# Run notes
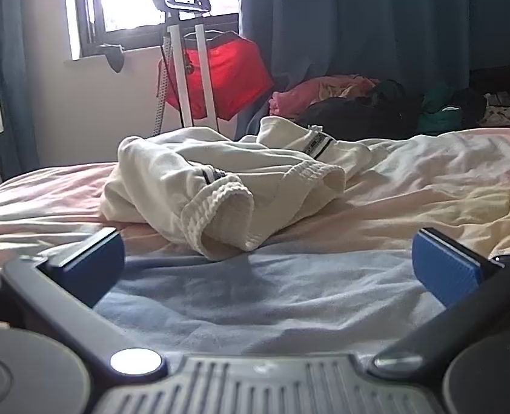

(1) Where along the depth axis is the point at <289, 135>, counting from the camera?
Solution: The camera depth at the point at <289, 135> is 0.78 meters.
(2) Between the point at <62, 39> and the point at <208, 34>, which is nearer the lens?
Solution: Between the point at <208, 34> and the point at <62, 39>, the one that comes first in depth is the point at <208, 34>.
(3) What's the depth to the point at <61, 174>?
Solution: Seen from the camera, the point at <61, 174> lies at a depth of 0.82 meters.
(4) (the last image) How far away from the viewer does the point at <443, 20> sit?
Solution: The distance from the camera to the point at <443, 20> is 1.60 meters.
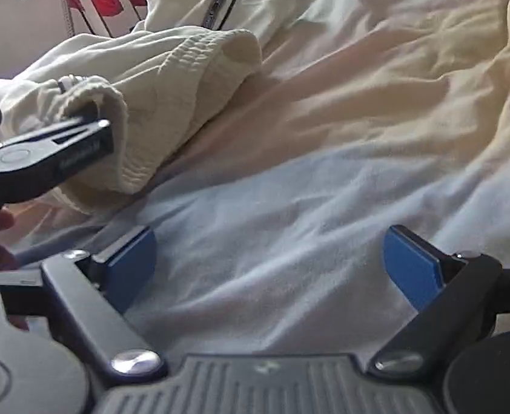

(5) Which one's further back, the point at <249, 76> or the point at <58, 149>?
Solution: Of the point at <249, 76> and the point at <58, 149>, the one farther from the camera is the point at <249, 76>.
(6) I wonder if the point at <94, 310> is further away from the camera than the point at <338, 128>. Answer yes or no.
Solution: No
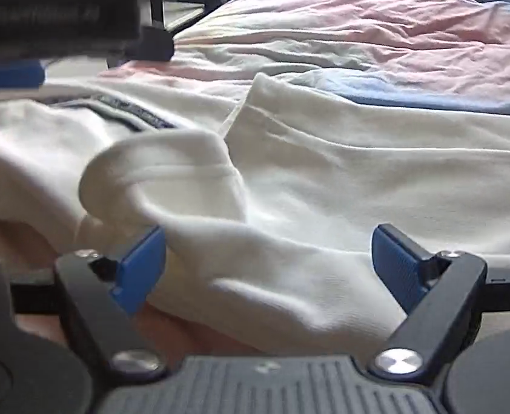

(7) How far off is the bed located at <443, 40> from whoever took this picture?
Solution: Seen from the camera, the bed located at <443, 40> lies at a depth of 0.57 meters.
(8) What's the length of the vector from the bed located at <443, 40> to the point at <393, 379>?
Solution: The distance of the bed located at <443, 40> from the point at <393, 379> is about 0.62 meters.
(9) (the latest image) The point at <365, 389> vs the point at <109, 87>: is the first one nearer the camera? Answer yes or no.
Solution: Yes
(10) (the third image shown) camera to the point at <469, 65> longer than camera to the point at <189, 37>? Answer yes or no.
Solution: No
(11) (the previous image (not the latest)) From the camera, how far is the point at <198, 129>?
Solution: Measured from the camera, the point at <198, 129> is 0.39 meters away.
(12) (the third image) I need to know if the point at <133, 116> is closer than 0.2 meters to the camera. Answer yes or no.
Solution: No
